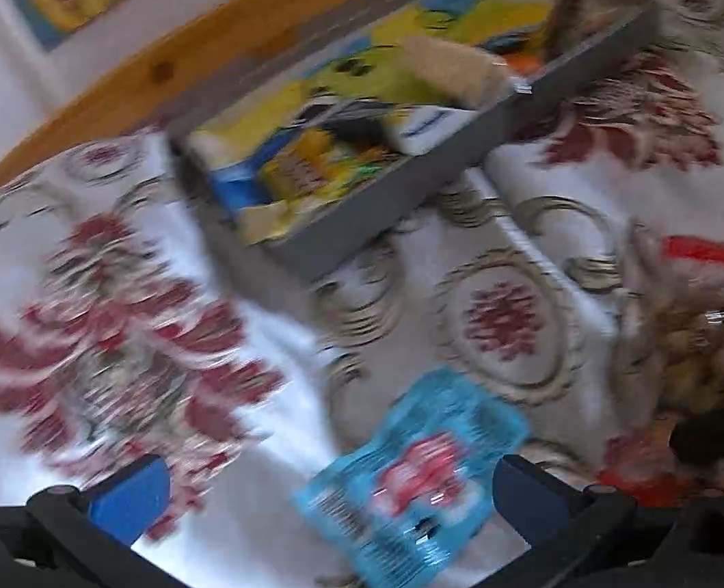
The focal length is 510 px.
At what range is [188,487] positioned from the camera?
0.201 m

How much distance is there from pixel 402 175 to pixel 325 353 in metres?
0.104

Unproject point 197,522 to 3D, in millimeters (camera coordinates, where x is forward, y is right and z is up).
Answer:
(190, -69, -96)

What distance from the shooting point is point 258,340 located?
0.262 m

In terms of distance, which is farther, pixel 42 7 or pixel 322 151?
pixel 42 7

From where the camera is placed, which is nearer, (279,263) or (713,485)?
(713,485)

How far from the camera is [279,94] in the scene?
45.0 centimetres

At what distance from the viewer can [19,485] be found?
0.167 meters

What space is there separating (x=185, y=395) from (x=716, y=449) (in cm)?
23.1

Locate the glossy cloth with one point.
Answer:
(123,340)

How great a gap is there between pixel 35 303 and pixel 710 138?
41.7cm

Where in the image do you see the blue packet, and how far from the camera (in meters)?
(413, 479), 0.192 meters

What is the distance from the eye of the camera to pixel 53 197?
11.43 inches

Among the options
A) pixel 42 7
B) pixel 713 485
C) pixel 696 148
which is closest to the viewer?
pixel 713 485

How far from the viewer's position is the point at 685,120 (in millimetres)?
258

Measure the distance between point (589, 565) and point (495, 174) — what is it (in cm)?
24.9

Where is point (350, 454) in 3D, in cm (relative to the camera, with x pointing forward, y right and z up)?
(21.1, -0.5, -6.9)

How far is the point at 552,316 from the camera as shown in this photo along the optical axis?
21.5 cm

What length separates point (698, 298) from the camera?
20.9 centimetres
